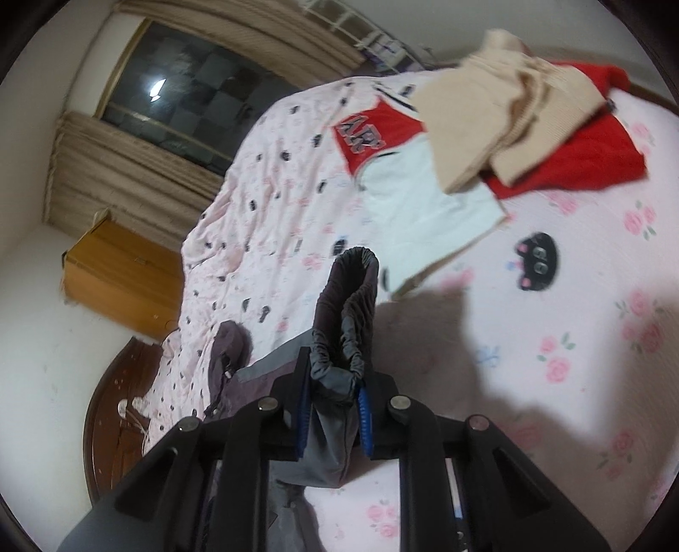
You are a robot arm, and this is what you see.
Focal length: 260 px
distance from the spot at [307, 71] to the beige knit located at [509, 97]? 1878 millimeters.
depth from camera for the red-and-white shirt located at [416, 191] 190 millimeters.
So how far away from us is the spot at [248, 111] in this picture? 1575 millimeters.
From where this photo was taken, how far away is the beige knit located at [509, 97]? 98 millimeters.
Taking 200 millimeters as the threshold, is the spot at [447, 311] beyond it from the camera? No.
Compute the depth of the spot at [181, 378] in camera coordinates. 938 millimeters.
Report the depth value at the spot at [307, 71]. 1347 millimeters.
